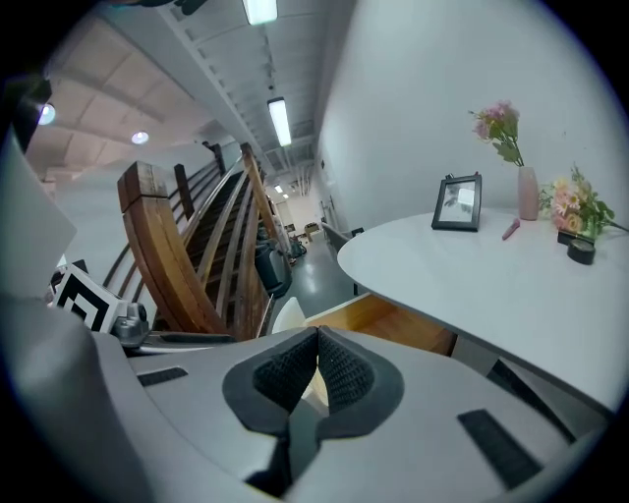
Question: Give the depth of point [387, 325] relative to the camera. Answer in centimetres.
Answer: 38 centimetres

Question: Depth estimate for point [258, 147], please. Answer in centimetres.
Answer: 258 centimetres

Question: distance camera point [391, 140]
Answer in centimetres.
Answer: 80 centimetres

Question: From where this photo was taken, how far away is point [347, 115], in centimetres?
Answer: 118 centimetres

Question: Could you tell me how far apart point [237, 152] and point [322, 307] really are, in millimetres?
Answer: 5081 millimetres

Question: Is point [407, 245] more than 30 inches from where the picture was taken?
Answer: no

